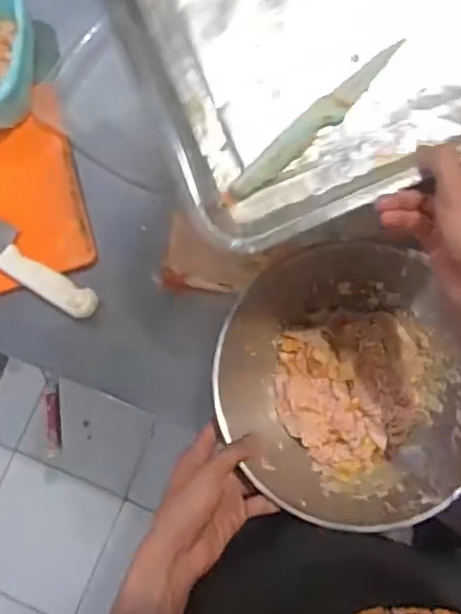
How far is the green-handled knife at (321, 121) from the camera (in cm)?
49.5
